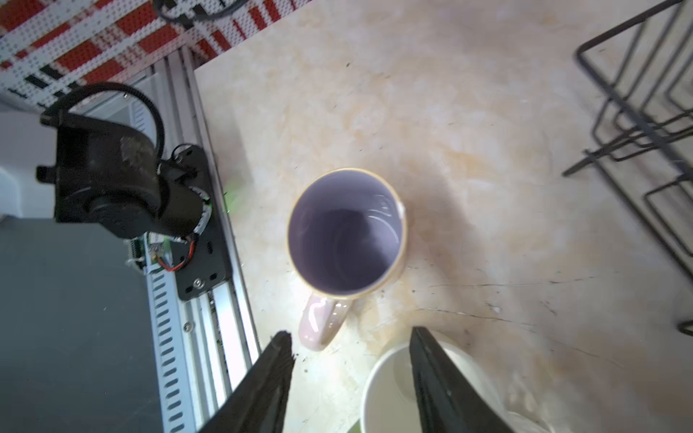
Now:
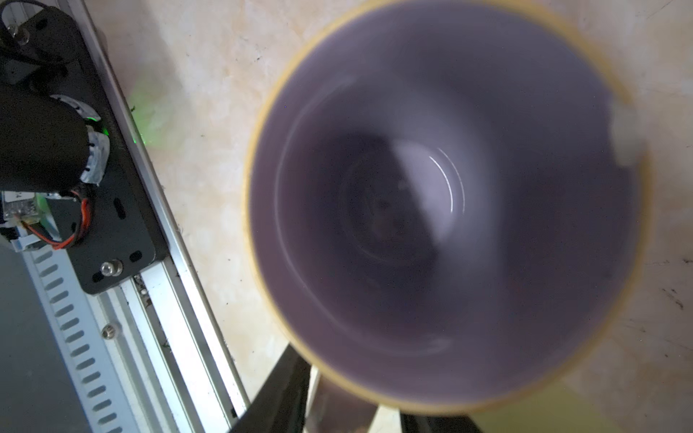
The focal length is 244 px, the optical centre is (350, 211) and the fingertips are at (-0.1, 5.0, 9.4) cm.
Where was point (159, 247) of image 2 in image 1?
[227, 272]
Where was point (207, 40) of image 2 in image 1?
[270, 158]
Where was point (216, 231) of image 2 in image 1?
[261, 262]
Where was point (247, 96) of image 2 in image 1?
[288, 186]
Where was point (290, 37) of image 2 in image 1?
[313, 157]
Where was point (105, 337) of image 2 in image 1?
[184, 331]
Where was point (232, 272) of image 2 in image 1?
[268, 289]
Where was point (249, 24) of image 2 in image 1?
[293, 150]
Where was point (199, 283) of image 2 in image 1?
[247, 296]
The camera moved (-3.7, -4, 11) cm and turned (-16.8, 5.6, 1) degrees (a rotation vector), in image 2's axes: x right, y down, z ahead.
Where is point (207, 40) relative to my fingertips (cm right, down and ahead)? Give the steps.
Same point in image 1: (270, 158)
Lens distortion: small, but non-square pixels can throw off triangulation
Depth by eye ~ 18.1 cm
Right of the camera ~ -10.7 cm
Down from the camera ~ -12.0 cm
Offset = (right, down, depth) - fingertips = (-10.7, -12.0, 18.1) - (-0.1, 5.0, 9.4) = (-10.6, -17.0, 8.7) cm
If I closed now, would that point be between the fingertips? no
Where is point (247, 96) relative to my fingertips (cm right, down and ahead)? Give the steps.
Same point in image 1: (288, 186)
Lens distortion: small, but non-square pixels can throw off triangulation
Depth by eye ~ 17.8 cm
Right of the camera ~ -7.6 cm
Down from the camera ~ -7.9 cm
Offset = (right, down, depth) - fingertips = (-7.6, -7.9, 17.8) - (-0.1, 5.0, 9.4) = (-7.5, -12.9, 8.4) cm
If I closed now, would that point be between the fingertips? no
